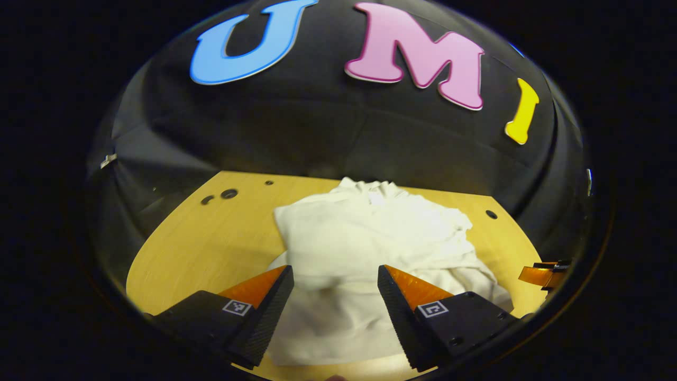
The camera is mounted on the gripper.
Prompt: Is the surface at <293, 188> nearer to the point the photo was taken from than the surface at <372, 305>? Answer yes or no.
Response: No.

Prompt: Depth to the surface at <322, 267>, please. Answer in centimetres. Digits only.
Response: 24.9

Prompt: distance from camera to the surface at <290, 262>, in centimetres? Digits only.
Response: 25.1

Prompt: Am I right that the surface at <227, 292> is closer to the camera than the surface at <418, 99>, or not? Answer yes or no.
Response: Yes.

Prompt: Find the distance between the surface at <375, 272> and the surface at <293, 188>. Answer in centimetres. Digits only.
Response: 33.4

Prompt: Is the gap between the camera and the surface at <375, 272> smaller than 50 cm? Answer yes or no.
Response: Yes.

